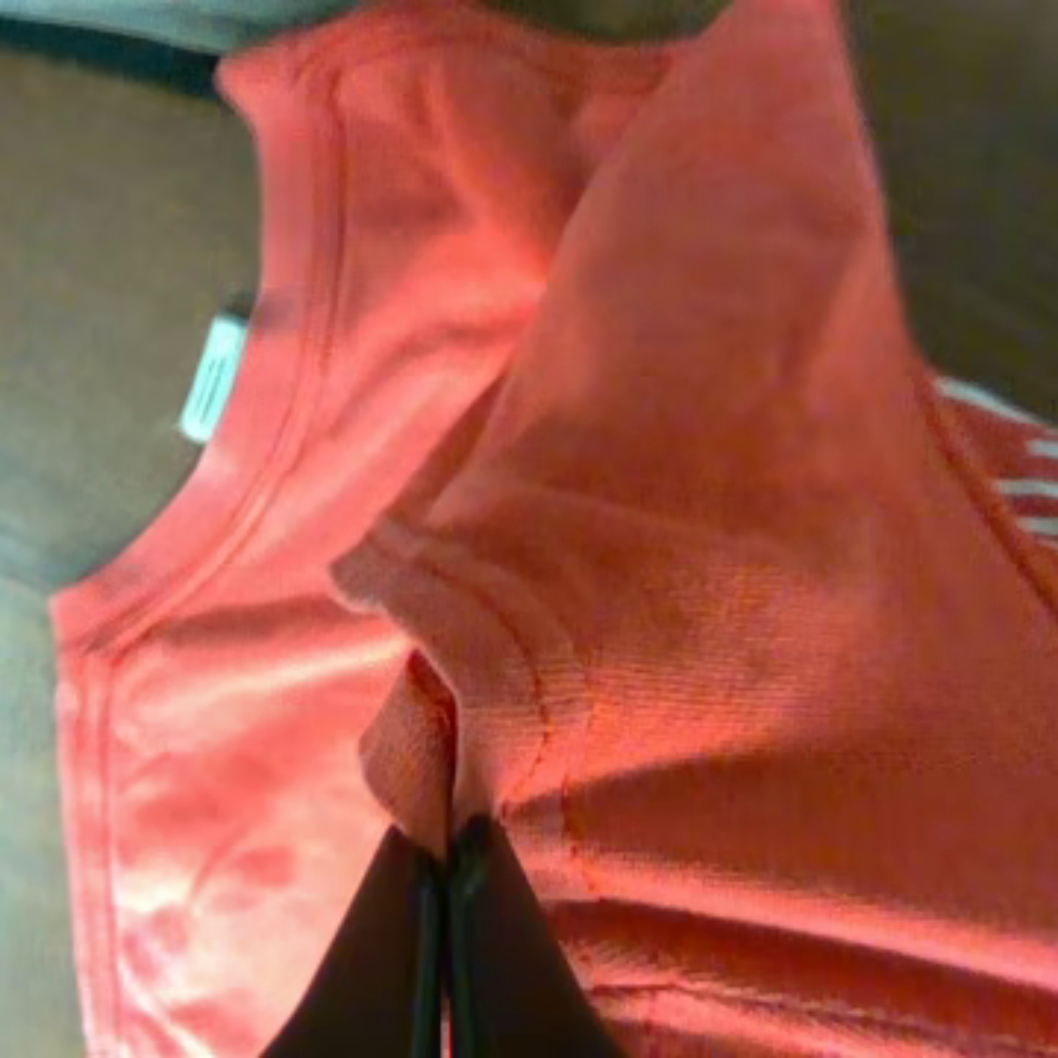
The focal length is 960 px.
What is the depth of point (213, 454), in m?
0.268
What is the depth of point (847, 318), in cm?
23.9
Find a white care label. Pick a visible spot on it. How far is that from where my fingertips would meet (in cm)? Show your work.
Where the fingertips would meet: pixel (447, 870), depth ≈ 9.5 cm
White care label: pixel (221, 362), depth ≈ 26.3 cm
Ahead = object depth − fingertip depth = 26.3 − 9.5 = 16.8 cm
Right of the fingertips ≈ -6.4 cm
Down from the fingertips ≈ -8.0 cm
Distance = √(ahead² + right² + down²) = √(16.8² + (-6.4)² + (-8.0)²) = 19.7 cm
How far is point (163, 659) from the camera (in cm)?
28.7
